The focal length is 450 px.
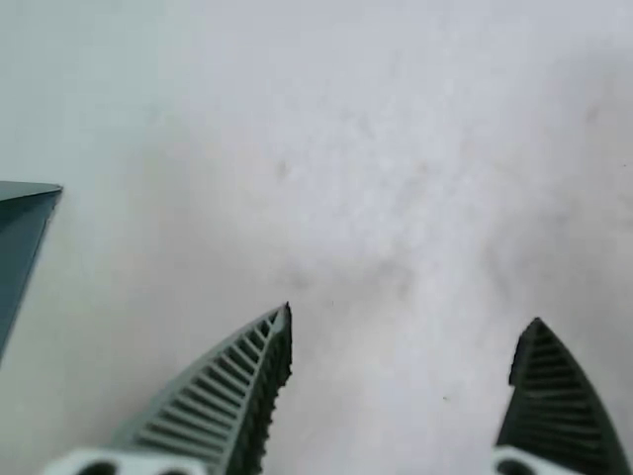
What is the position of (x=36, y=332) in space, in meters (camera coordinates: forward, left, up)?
(0.174, 0.104, -0.039)

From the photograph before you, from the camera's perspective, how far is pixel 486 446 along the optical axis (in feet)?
0.485

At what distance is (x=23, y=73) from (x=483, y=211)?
8.36 inches

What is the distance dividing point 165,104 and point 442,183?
0.122 metres

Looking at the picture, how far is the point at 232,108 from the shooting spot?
19.3 cm

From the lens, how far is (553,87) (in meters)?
0.181

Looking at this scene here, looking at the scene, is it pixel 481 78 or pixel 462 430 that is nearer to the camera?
pixel 462 430

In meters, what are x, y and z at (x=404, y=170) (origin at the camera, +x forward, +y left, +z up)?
(0.178, -0.039, 0.024)

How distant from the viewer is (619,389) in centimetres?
14.9

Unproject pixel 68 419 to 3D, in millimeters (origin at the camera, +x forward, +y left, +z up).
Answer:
(163, 86, -68)

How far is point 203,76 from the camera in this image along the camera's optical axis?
199mm

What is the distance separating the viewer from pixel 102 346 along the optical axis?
0.169m

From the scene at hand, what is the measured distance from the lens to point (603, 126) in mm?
174

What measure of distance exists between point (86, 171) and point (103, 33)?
2.75 inches

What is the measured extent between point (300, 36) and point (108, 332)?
0.147m

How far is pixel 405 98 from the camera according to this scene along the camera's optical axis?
0.187m

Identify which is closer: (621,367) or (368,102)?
(621,367)

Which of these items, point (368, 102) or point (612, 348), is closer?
point (612, 348)

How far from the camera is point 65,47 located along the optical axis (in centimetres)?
21.1

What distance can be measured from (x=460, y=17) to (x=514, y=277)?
0.372 ft

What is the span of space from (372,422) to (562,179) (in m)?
0.113
